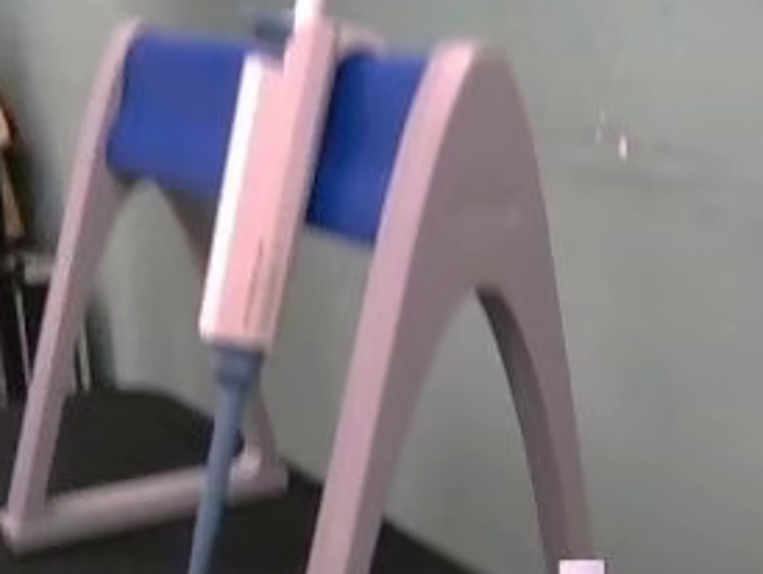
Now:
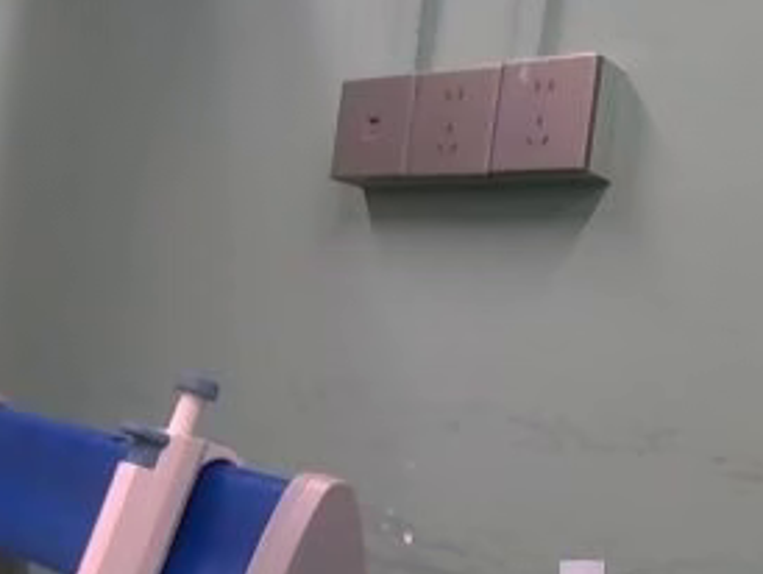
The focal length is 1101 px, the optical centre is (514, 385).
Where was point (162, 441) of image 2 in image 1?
[285, 31]
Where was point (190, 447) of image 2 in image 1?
[320, 35]
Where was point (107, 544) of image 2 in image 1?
[245, 156]
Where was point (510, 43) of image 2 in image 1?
out of view
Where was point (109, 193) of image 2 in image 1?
out of view
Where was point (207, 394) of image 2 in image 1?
out of view
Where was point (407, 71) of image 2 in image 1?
out of view
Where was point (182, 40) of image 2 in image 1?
out of view
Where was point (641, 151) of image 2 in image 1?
out of view
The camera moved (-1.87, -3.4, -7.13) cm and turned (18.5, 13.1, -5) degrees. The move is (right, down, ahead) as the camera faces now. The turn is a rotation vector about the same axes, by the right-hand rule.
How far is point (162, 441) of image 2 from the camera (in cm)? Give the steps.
In image 1: (285, 31)
Lens distortion: small
Without the rotation = (285, 31) rotated by (-18.5, -13.1, 5) degrees = (41, 357)
Parallax in x = 41 - 162 = -121 px
Pixels from centre = 41 - 514 = -473 px
Depth = (focal length * move right - pixels from centre * move ahead) / parallax = (1101 * (-1.87) - (-473) * (-7.13)) / (-121) = (-2058.87 - 3372.49) / (-121) = -5431.36 / (-121) = 44.9 cm
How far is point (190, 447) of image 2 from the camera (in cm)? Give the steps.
In image 1: (320, 35)
Lens distortion: small
Without the rotation = (320, 35) rotated by (-18.5, -13.1, 5) degrees = (78, 366)
Parallax in x = 78 - 190 = -112 px
Pixels from centre = 78 - 514 = -436 px
Depth = (focal length * move right - pixels from centre * move ahead) / parallax = (1101 * (-1.87) - (-436) * (-7.13)) / (-112) = (-2058.87 - 3108.68) / (-112) = -5167.55 / (-112) = 46.1 cm
